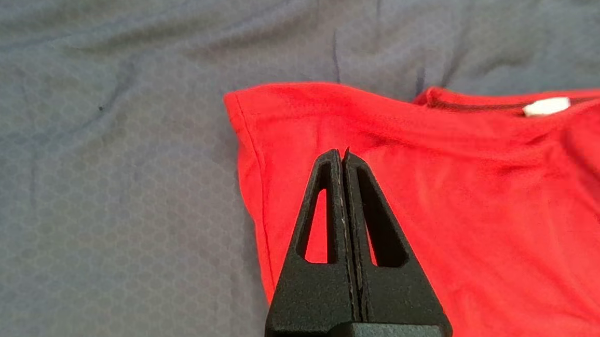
From this vantage point, how far off is point column 313, row 110? Answer in a sentence.
Answer:
Point column 313, row 110 sits about 21.4 centimeters away.
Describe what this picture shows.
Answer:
A black two-fingered gripper is positioned over a red garment lying on a grey fabric surface.
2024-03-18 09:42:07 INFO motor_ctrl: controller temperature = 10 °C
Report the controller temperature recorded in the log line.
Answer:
The recorded controller temperature is 10 °C.
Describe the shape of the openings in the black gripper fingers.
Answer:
The openings are elongated and narrow toward the fingertips.
Estimate depth: the garment at column 472, row 215. Tell me briefly.
Answer:
22.3 centimeters, roughly.
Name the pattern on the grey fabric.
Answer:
A small honeycomb-like pattern
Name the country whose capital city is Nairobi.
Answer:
Nairobi is the capital of Kenya.
Let me check the distance from point column 534, row 130 to the garment at column 472, row 215. Tell me briefly.
Answer:
Approximately 7.4 centimeters.
Distance of point column 19, row 209 from the lens? Answer in a sentence.
Answer:
I'd estimate 18.8 centimeters.
